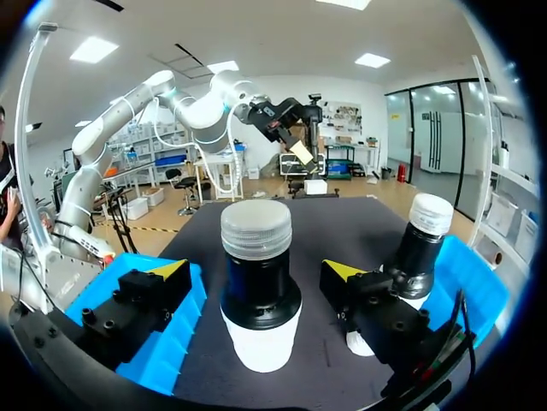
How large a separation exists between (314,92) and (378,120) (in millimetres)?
1942

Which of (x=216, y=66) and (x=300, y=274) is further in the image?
(x=216, y=66)

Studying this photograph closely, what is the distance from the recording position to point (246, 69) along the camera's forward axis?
326.9 cm

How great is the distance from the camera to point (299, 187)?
294.6cm

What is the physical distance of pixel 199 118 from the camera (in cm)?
40.8

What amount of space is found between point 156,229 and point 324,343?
236.7 centimetres

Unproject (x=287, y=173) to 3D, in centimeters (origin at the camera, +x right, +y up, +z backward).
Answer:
(50.8, 56.2, -375.4)

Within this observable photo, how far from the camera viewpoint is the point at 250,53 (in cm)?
251.7

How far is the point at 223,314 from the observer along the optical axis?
111 mm

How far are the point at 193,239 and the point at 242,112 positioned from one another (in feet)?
1.10

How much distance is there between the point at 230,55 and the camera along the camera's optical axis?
2.50 metres

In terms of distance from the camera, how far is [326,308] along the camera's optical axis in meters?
0.23

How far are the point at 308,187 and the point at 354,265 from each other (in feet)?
7.37

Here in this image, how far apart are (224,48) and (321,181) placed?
2.75m

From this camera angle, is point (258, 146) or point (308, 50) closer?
point (308, 50)

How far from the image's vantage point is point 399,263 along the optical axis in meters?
0.11

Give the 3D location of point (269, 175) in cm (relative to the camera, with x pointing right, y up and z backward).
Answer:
(14.7, 58.8, -422.5)

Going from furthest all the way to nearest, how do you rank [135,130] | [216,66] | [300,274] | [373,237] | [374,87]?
[135,130], [374,87], [216,66], [373,237], [300,274]

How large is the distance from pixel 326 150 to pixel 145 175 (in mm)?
4706

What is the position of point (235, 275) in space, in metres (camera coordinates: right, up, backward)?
(-0.016, -0.043, -0.096)

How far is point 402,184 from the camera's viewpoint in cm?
324.7

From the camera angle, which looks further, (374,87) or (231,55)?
(374,87)

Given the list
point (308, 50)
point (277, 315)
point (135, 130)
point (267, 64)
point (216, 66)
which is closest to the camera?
point (277, 315)
